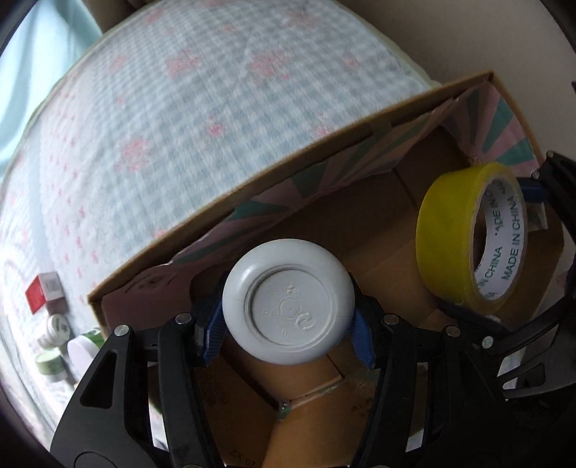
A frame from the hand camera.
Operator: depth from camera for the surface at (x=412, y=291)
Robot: ~17.1 centimetres
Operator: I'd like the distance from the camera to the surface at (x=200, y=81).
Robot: ~19.1 centimetres
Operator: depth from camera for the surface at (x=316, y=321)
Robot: ~8.7 centimetres
